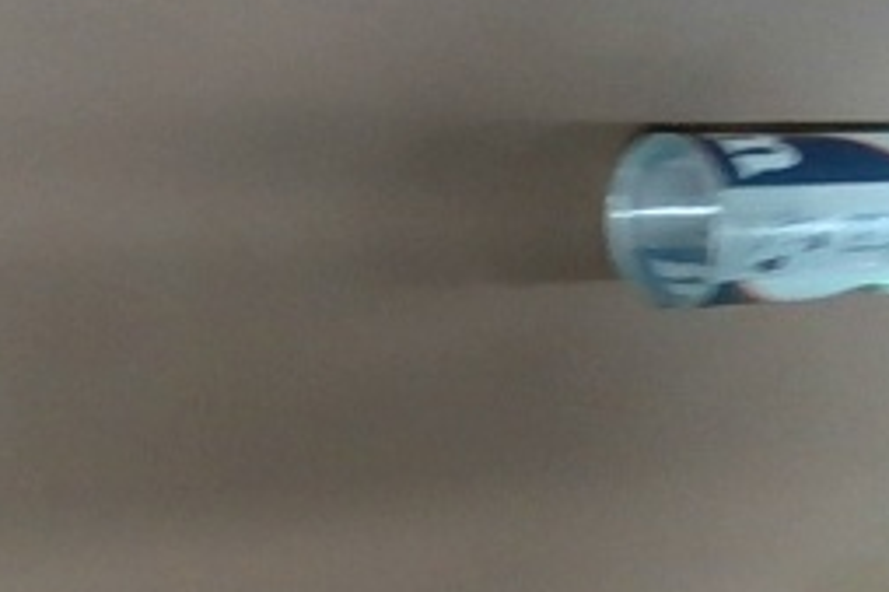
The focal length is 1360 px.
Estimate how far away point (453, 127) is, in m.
0.56
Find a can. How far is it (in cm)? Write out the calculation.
Position in the image: (806, 211)
Edge pixels: (841, 130), (845, 292)
Size in pixels = sqrt((845 - 841)**2 + (292 - 130)**2) = 162 px
True size ~ 6.9 cm
Distance from the camera = focal length * true size / size in pixels = 1360 * 6.9 / 162 = 57.9 cm
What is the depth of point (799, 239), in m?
0.56
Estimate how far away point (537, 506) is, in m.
0.67
